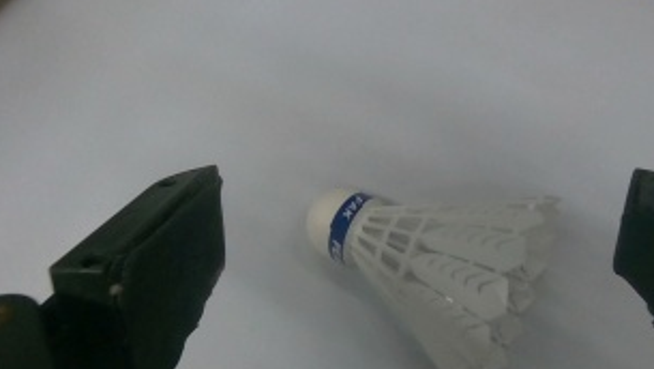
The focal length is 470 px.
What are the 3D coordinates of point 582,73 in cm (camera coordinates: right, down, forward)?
(11.2, -4.8, 19.2)

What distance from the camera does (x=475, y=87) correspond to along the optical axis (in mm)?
196

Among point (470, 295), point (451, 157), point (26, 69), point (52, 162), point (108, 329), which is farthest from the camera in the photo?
point (26, 69)

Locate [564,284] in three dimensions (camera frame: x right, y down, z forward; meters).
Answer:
(0.085, 0.036, 0.161)

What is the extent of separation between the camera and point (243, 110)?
0.674 feet

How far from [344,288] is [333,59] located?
0.102 metres

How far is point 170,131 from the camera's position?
206 millimetres

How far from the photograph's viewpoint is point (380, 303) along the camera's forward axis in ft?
0.550

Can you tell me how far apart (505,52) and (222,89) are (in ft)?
0.419

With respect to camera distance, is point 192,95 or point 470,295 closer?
point 470,295

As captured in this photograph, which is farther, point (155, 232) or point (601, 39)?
point (601, 39)

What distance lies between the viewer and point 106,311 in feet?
0.211

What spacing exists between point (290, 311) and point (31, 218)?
0.372 ft

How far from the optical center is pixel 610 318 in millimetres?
155

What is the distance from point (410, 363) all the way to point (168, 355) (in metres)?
0.104

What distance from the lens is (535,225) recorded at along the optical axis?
118 mm

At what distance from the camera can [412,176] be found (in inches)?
7.24
